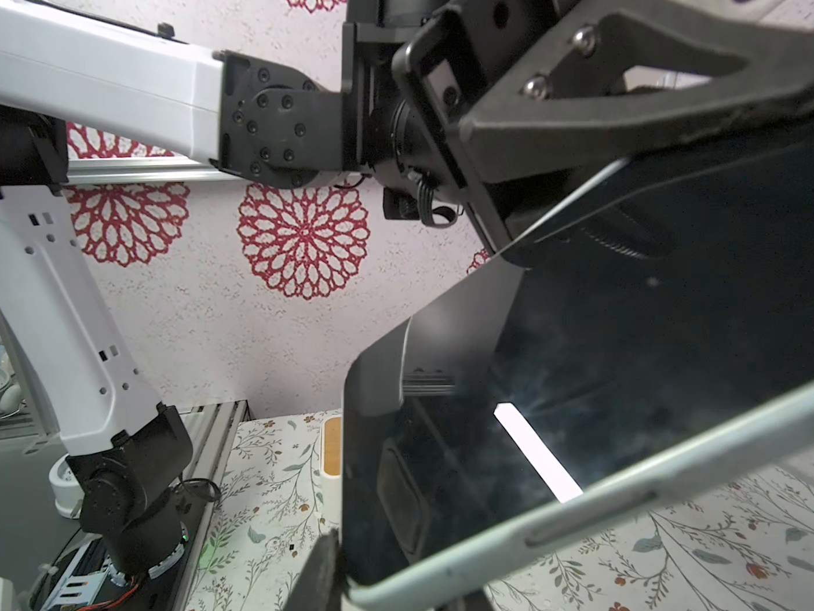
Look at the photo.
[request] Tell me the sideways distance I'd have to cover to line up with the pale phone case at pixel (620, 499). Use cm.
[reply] 3.5 centimeters to the right
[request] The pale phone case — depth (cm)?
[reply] 5.9 centimeters
